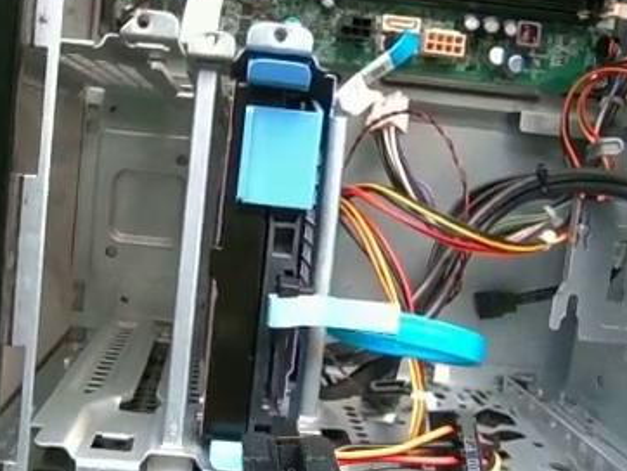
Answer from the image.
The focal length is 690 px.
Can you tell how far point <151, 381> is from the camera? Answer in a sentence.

I'd estimate 25.7 centimetres.

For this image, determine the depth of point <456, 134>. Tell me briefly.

Maybe 34.6 centimetres.

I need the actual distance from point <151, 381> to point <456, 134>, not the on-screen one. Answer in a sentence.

I get 19.1 centimetres.

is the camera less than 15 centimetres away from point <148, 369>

Nope.

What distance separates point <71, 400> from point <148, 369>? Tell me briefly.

Roughly 5.2 centimetres.

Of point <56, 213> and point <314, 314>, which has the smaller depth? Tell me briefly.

Point <314, 314>, by the look of it.

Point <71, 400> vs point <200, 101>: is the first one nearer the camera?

Nope.

